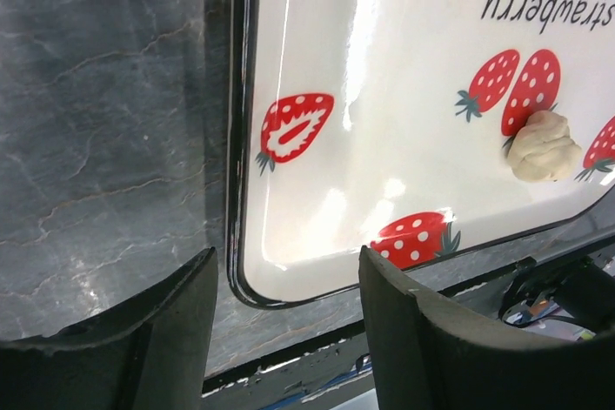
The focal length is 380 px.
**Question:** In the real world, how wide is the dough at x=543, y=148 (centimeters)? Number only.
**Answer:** 3.9

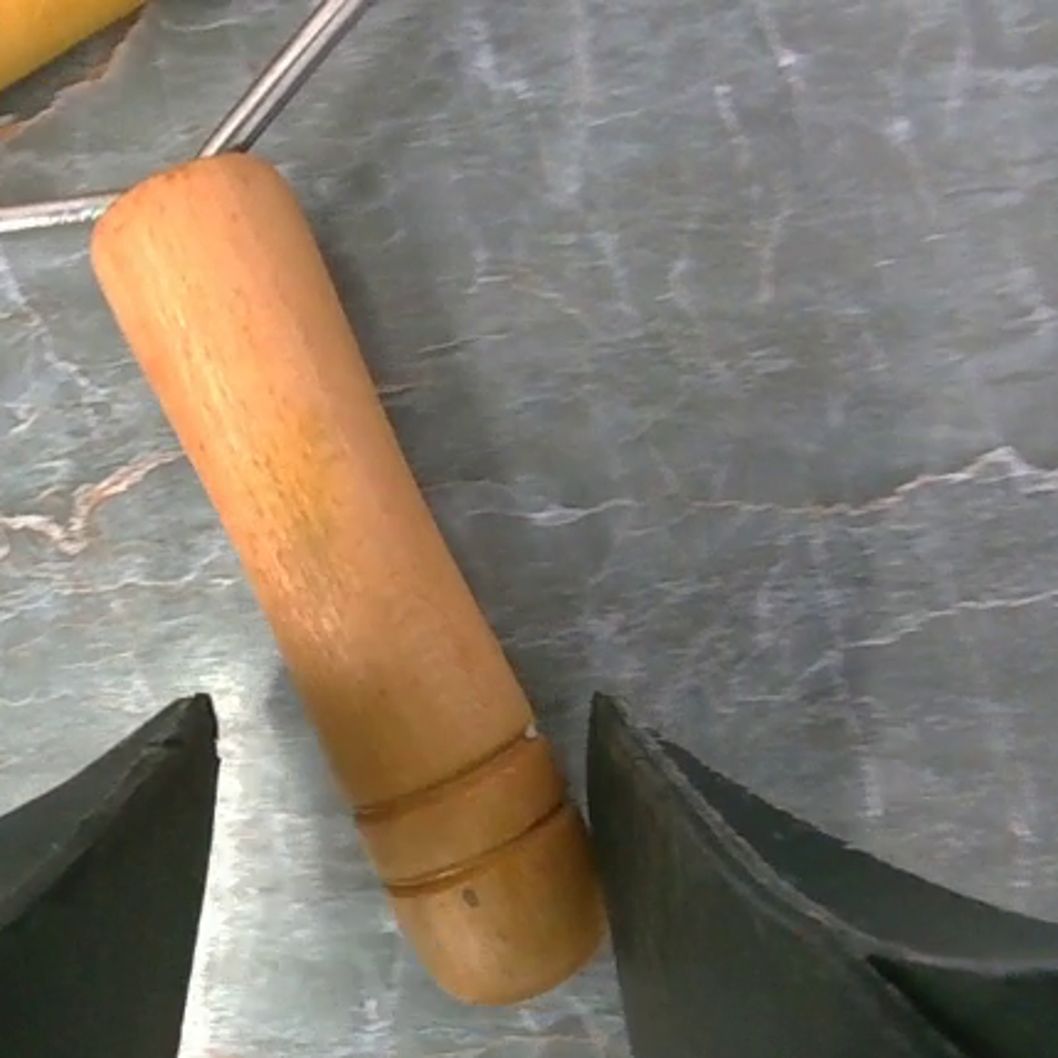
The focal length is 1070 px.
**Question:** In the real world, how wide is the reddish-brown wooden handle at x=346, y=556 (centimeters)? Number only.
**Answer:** 2.5

